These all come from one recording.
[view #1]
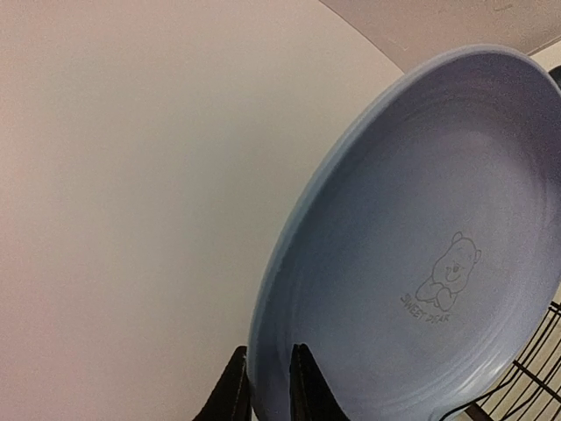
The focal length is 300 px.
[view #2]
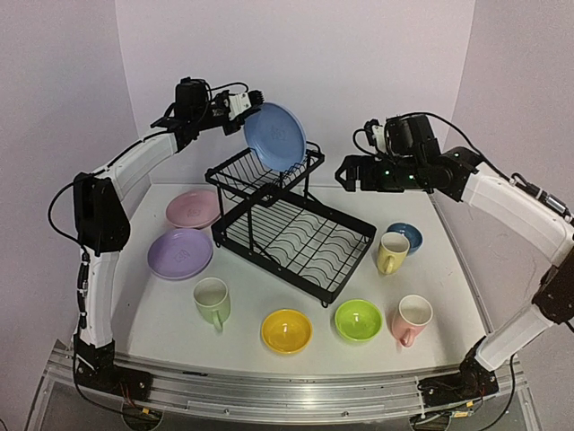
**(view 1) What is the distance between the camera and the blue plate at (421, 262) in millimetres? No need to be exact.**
around 115 millimetres

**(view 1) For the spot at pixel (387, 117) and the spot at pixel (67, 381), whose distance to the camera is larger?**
the spot at pixel (67, 381)

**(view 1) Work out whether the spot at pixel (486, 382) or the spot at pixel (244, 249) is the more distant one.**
the spot at pixel (244, 249)

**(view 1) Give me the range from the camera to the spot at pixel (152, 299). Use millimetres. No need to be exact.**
around 274 millimetres

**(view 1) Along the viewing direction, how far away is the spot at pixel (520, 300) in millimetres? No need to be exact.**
around 140 millimetres

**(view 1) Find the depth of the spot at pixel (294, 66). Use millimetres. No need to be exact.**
around 456 millimetres

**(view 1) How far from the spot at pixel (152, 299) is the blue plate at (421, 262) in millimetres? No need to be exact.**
around 253 millimetres

